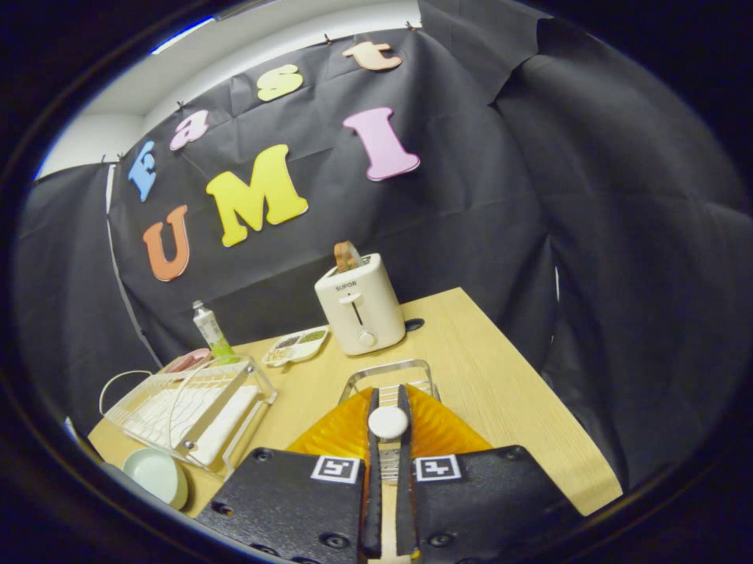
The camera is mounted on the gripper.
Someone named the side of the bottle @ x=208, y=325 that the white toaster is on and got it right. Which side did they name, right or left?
right
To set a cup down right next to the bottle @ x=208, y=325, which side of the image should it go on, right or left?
left
